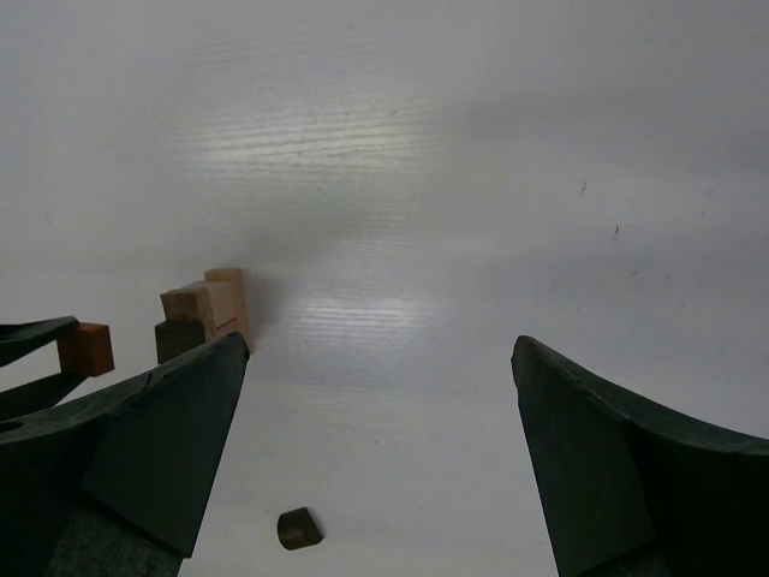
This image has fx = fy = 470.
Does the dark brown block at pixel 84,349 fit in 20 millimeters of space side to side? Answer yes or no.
No.
